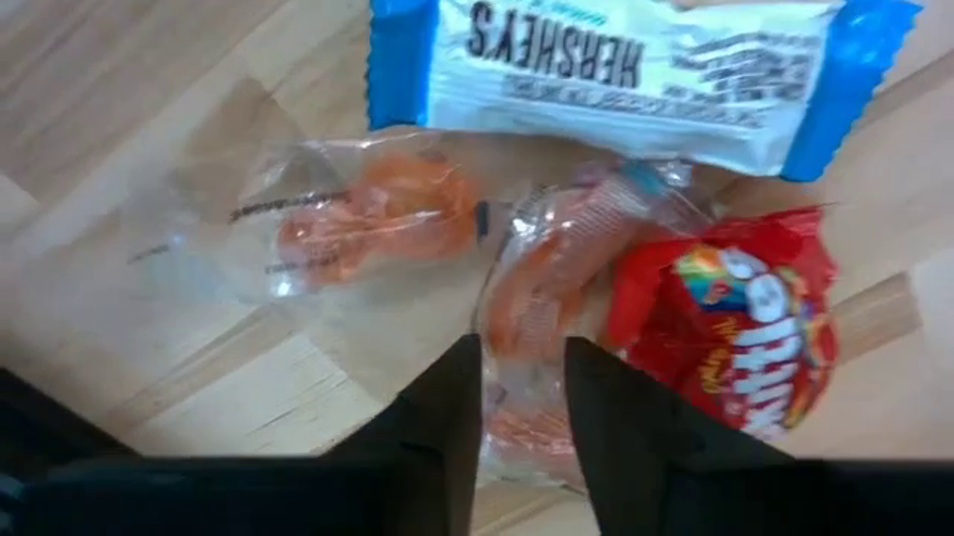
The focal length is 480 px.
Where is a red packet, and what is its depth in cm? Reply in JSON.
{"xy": [720, 322], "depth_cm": 9.3}
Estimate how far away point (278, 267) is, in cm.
11.0
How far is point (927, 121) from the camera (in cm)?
10.5
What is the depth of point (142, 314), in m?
0.116
